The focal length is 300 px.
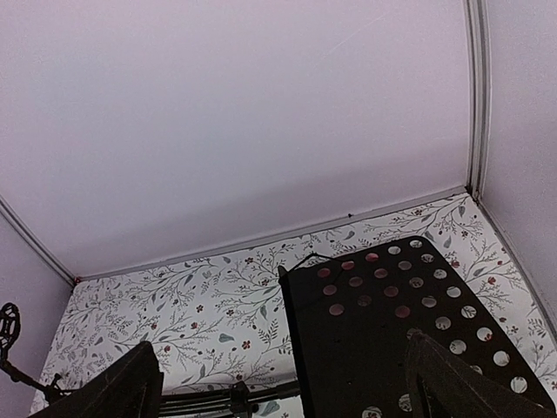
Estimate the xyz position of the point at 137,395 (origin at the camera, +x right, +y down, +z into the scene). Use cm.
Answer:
(-4.8, 6.3, 7.8)

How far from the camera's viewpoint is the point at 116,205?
0.616m

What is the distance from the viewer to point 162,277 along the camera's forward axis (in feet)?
2.192

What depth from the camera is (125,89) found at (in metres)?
0.451

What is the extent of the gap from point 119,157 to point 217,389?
46.9 cm

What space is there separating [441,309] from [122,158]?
0.623 metres

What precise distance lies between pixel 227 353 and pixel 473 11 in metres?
0.718

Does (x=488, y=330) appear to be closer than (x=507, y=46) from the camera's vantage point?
Yes

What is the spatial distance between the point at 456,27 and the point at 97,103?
0.660 m

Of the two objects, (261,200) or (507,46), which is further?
(261,200)

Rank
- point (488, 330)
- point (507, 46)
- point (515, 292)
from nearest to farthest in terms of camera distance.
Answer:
point (488, 330) < point (507, 46) < point (515, 292)

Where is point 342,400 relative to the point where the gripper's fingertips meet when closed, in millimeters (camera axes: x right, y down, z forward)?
(70, 166, 190)

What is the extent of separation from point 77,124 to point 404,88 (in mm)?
627

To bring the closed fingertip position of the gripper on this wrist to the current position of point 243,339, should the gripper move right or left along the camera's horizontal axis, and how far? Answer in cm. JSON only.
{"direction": "left", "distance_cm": 6.6}

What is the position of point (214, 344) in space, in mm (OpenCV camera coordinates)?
(-119, 248, 491)

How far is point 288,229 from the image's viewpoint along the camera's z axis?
0.656 meters

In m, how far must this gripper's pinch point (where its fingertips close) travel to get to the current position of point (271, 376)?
0.388

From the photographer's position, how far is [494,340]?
276 millimetres

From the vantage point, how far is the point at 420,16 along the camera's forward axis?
1.228 feet

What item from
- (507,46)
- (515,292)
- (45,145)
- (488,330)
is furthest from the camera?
(45,145)

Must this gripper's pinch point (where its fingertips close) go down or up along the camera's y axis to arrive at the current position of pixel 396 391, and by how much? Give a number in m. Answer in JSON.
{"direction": "down", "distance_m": 0.154}

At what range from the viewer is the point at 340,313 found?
40.0 cm

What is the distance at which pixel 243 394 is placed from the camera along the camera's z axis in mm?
357

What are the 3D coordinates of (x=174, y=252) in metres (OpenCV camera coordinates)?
(-0.265, 0.112, 0.711)

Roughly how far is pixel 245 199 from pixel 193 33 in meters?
0.339

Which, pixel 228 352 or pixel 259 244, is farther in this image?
pixel 259 244

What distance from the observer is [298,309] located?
42.9 cm
